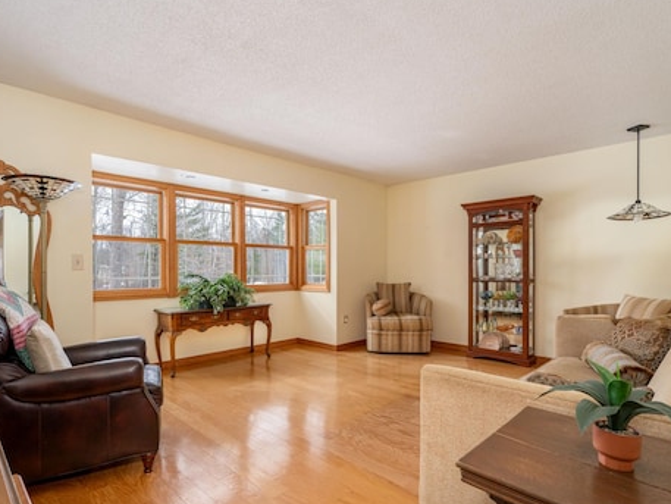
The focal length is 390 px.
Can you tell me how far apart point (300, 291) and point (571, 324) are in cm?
329

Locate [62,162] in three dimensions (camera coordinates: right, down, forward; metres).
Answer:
(-2.10, -0.68, 2.84)

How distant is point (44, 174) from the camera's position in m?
2.74

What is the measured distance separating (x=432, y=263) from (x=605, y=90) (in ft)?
9.49

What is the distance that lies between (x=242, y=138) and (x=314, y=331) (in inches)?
109

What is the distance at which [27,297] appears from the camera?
2610 millimetres

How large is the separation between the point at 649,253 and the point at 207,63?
4.36m

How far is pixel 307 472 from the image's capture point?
2043mm

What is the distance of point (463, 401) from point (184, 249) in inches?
146

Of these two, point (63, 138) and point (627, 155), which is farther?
point (627, 155)

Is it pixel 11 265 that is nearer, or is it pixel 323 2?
pixel 323 2

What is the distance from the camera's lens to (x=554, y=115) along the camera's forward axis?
3400 mm

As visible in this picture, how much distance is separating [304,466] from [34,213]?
2.58 metres

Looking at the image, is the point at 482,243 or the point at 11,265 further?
the point at 482,243

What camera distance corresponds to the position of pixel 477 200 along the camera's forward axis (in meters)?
5.11

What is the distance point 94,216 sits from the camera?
366cm

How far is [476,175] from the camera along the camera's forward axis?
5.16 metres

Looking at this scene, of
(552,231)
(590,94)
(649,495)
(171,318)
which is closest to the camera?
(649,495)

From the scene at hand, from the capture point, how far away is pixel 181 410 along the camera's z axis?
2.85 meters

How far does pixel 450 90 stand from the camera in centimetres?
285

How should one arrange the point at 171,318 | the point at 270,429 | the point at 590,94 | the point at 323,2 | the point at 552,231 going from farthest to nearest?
the point at 552,231 → the point at 171,318 → the point at 590,94 → the point at 270,429 → the point at 323,2

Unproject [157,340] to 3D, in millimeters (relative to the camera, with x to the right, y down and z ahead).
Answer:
(-1851, 917, 3847)

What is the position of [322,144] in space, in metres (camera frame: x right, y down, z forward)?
(-0.16, -1.08, 4.00)
